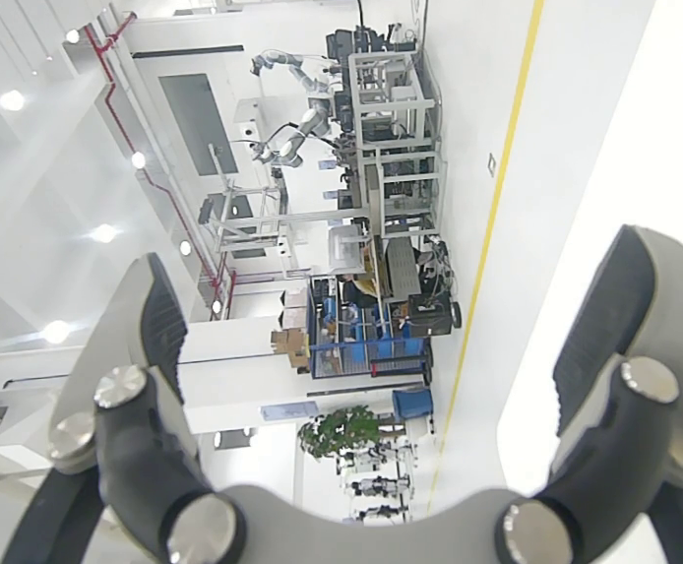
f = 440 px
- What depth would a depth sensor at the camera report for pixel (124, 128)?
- Roughly 21.5 feet.
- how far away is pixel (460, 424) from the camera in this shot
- Roughly 14.8 feet from the viewpoint.
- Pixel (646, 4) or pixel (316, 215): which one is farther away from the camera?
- Farther: pixel (316, 215)
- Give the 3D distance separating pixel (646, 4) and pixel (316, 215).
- Roughly 12.5 feet in a straight line.
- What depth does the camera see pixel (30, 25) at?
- Somewhere near 13.7 feet.
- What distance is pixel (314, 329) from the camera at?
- 19.0 feet from the camera.
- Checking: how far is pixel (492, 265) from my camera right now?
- Estimated at 9.6 feet.
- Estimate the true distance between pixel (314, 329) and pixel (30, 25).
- Just about 14.3 feet.
